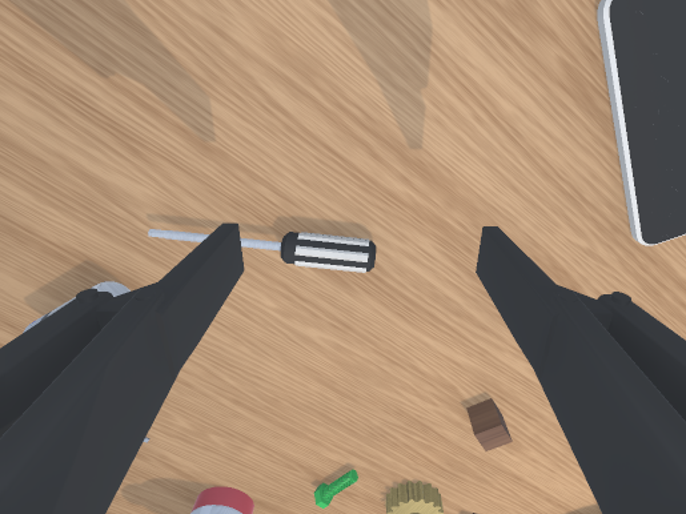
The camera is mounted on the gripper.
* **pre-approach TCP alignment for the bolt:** 30 mm to the left, 283 mm down
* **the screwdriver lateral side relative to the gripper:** left
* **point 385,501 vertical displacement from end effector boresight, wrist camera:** 324 mm down
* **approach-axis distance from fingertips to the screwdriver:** 52 mm
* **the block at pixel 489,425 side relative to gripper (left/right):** right
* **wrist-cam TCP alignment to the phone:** 175 mm to the right, 64 mm up
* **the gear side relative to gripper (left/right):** right
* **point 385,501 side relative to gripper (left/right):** right
